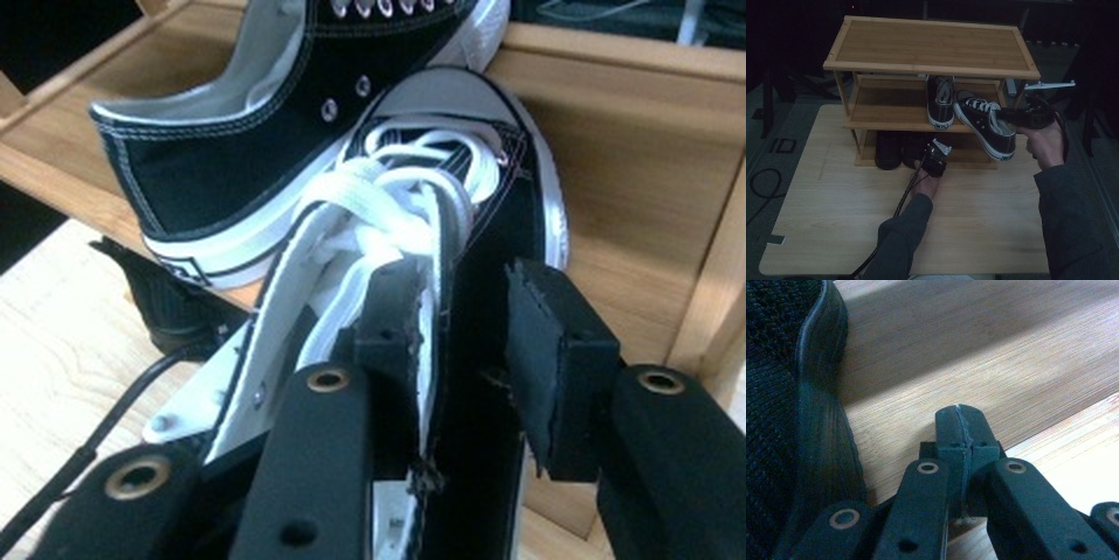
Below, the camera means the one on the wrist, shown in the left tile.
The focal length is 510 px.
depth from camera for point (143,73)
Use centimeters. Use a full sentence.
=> From where the picture was taken, point (143,73) is about 37.6 centimeters away.
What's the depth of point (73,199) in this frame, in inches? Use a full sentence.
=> In this image, the depth of point (73,199) is roughly 11.5 inches.
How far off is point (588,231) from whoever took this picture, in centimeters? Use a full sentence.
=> Looking through the camera, point (588,231) is about 19.8 centimeters away.
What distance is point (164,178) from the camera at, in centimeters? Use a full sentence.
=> The distance from the camera to point (164,178) is 18.3 centimeters.
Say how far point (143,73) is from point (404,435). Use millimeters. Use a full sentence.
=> Point (404,435) lies at a distance from point (143,73) of about 383 millimeters.
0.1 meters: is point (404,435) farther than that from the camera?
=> no
